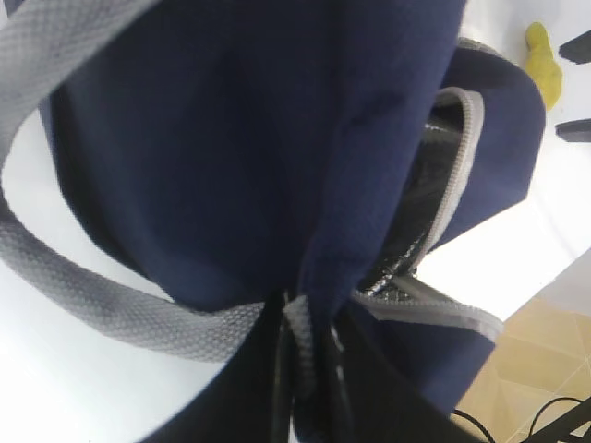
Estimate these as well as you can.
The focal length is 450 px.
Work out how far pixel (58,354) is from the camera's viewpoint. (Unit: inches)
9.5 in.
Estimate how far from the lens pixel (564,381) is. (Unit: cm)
149.2 cm.
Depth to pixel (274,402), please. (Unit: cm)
7.2 cm.
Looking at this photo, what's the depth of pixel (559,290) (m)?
1.188 m.
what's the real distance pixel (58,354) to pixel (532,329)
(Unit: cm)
151.0 cm.
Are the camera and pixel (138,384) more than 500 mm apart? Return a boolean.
False
